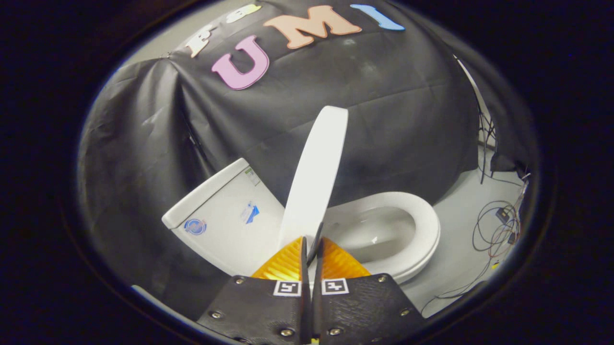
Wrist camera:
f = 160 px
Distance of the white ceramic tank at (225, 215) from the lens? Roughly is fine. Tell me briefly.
Approximately 34 centimetres.
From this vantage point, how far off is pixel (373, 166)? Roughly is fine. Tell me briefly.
Approximately 65 centimetres.
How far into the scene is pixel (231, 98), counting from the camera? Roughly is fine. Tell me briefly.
Roughly 63 centimetres.
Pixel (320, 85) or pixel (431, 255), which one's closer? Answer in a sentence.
Pixel (431, 255) is closest.
